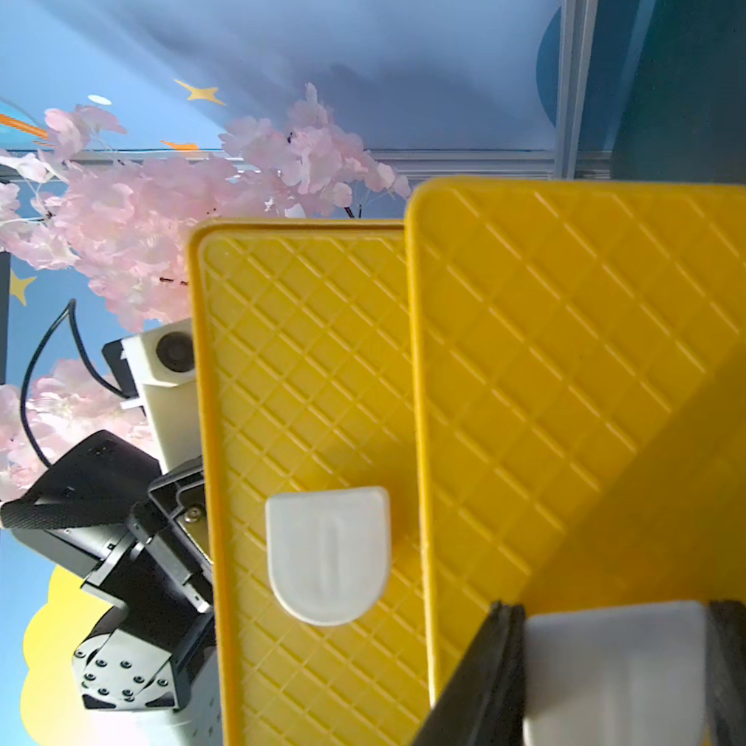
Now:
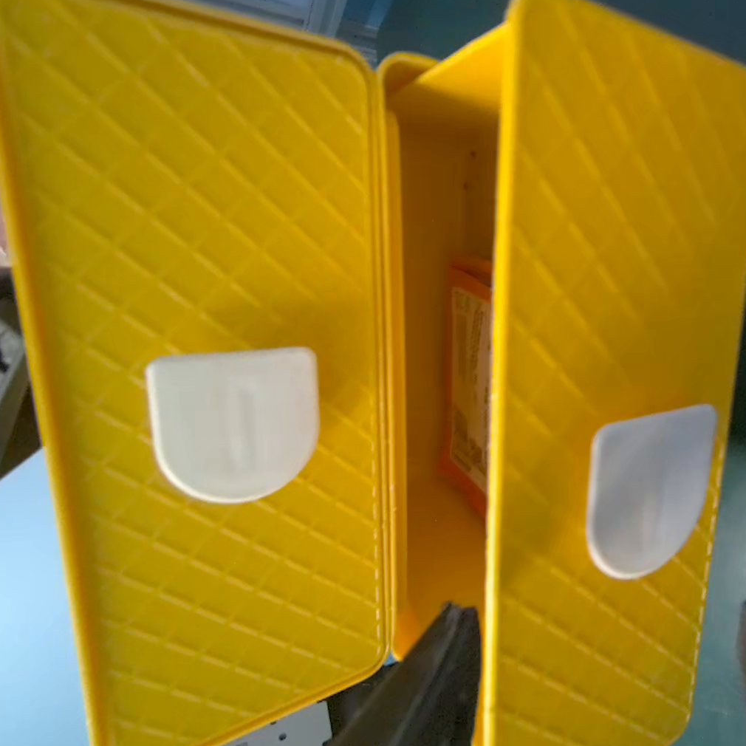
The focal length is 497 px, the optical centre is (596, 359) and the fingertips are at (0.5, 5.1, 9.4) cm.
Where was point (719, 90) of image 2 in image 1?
[683, 221]
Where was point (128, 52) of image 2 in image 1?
[270, 264]
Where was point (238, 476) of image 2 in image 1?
[325, 601]
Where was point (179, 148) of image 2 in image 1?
[300, 326]
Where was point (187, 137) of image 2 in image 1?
[306, 318]
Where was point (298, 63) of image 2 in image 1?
[383, 245]
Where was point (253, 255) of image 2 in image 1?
[350, 406]
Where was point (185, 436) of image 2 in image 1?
[287, 562]
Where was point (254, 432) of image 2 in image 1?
[337, 562]
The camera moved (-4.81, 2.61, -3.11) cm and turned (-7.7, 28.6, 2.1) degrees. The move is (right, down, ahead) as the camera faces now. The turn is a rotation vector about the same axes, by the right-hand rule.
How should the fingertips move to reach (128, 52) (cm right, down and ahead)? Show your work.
Same point in image 1: (270, 264)
Lens distortion: small
With the camera's turn undone = (270, 264) rotated by (7.7, -28.6, -2.1) degrees = (-391, 112)
Disparity in x = -391 − 128 = -519 px
Pixels from centre = -391 − 596 = -987 px
Depth = (focal length × move right − pixels from centre × move ahead) / disparity = (497 × (-4.81) − (-987) × (-3.11)) / (-519) = (-2390.57 − 3069.57) / (-519) = -5460.14 / (-519) = 10.5 cm
Right of the camera ≈ -10.0 cm
Down from the camera ≈ -6.0 cm
Offset = (right, down, depth) − fingertips = (-10.0, -6.0, 10.5) − (0.5, 5.1, 9.4) = (-10.5, -11.1, 1.1) cm
Would closing now pinch that exact spot? no
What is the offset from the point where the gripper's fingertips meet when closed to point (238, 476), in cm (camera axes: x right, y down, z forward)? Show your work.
Same point in image 1: (325, 601)
Lens distortion: small
With the camera's turn undone = (325, 601) rotated by (7.7, -28.6, -2.1) degrees = (-106, 652)
Disparity in x = -106 − 238 = -344 px
Pixels from centre = -106 − 596 = -702 px
Depth = (focal length × move right − pixels from centre × move ahead) / disparity = (497 × (-4.81) − (-702) × (-3.11)) / (-344) = (-2390.57 − 2183.22) / (-344) = -4573.79 / (-344) = 13.3 cm
Right of the camera ≈ -9.6 cm
Down from the camera ≈ 2.9 cm
Offset = (right, down, depth) − fingertips = (-9.6, 2.9, 13.3) − (0.5, 5.1, 9.4) = (-10.1, -2.2, 3.9) cm
Would closing now pinch that exact spot? no
